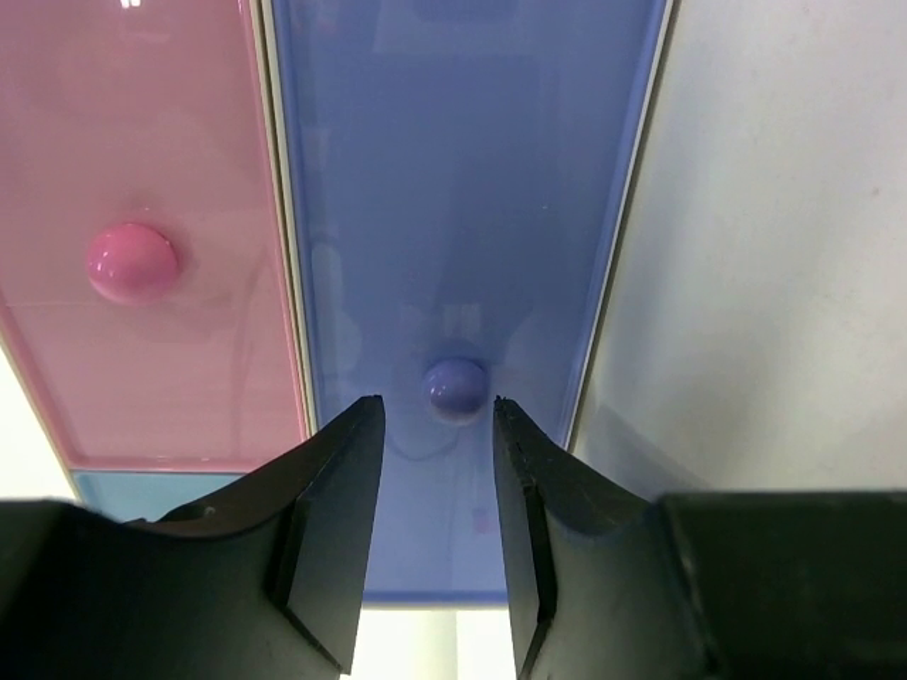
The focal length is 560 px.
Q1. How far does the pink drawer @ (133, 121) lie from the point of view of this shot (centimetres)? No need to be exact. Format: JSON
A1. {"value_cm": 12}

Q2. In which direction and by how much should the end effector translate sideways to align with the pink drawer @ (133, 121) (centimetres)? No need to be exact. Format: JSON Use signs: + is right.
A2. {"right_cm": -6}

